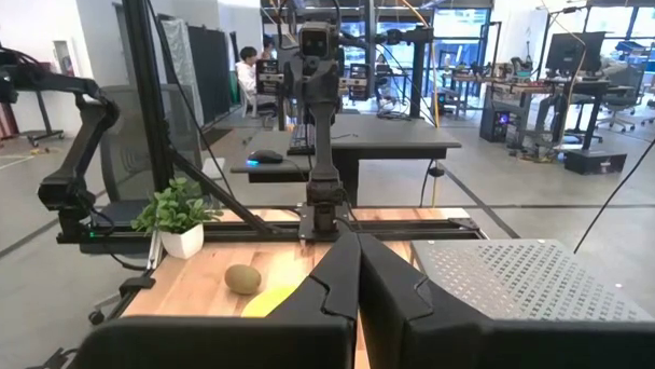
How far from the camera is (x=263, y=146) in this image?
1408 millimetres

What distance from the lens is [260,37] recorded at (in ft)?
19.389

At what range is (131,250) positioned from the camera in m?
0.858

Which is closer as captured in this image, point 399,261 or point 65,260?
point 399,261

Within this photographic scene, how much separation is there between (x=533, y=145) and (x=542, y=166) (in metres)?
0.511

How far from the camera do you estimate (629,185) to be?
11.851ft

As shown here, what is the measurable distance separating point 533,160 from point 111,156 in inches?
180.75

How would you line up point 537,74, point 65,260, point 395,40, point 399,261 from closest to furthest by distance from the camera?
1. point 399,261
2. point 395,40
3. point 65,260
4. point 537,74

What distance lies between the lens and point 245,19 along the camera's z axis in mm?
5826

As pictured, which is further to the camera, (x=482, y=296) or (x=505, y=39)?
(x=505, y=39)

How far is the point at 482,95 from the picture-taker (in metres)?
5.743

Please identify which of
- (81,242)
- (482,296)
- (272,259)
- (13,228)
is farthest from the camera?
(13,228)

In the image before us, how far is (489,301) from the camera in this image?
1.340ft

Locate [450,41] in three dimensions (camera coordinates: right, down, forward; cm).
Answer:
(192.1, -222.0, 544.2)

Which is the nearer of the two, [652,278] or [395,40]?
[395,40]

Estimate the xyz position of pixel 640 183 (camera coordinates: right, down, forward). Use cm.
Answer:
(329.6, -0.6, 363.7)

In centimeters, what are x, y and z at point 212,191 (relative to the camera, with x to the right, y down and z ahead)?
(-26.4, 1.6, 81.1)

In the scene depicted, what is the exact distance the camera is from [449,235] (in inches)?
33.83

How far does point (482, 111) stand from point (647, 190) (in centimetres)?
280.7

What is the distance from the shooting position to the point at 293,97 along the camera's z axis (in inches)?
21.16

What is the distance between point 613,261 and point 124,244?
2.848 meters

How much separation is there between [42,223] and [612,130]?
7194mm

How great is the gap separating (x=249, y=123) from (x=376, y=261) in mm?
6133
